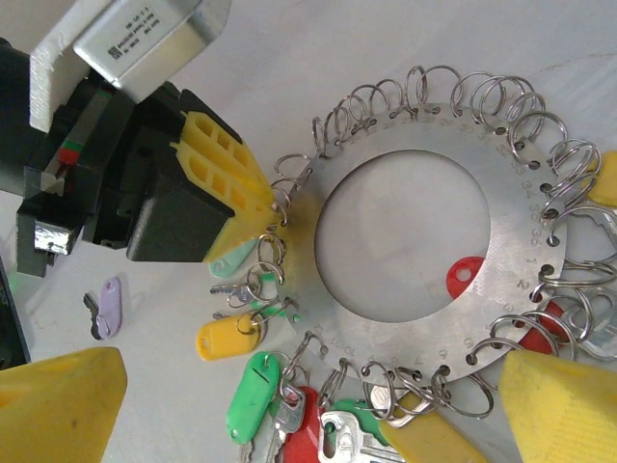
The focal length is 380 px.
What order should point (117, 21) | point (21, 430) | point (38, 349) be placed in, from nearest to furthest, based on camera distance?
1. point (21, 430)
2. point (117, 21)
3. point (38, 349)

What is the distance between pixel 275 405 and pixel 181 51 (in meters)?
0.164

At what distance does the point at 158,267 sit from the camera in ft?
0.906

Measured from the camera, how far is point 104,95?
13.5 cm

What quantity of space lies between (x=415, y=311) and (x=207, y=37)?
0.135m

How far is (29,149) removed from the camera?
0.136 metres

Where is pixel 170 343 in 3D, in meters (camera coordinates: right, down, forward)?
(-0.089, 0.073, 0.247)

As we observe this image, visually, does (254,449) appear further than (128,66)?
Yes

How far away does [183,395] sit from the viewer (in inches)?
8.95

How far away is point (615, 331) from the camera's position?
13.1 centimetres

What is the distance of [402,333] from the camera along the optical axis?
17.0 cm

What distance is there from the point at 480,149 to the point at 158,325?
22.4cm

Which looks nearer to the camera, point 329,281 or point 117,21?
point 117,21

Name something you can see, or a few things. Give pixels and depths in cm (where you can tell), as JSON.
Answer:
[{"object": "keyring", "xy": [521, 232]}, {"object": "keys", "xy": [255, 387], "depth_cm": 19.6}, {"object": "lilac key", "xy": [109, 307], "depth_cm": 29.0}]

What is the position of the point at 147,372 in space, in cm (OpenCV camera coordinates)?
(-10.6, 9.4, 25.0)

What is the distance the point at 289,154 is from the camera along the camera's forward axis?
24.0 centimetres

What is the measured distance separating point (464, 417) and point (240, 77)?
0.878 feet

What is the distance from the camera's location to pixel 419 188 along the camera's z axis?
187 millimetres
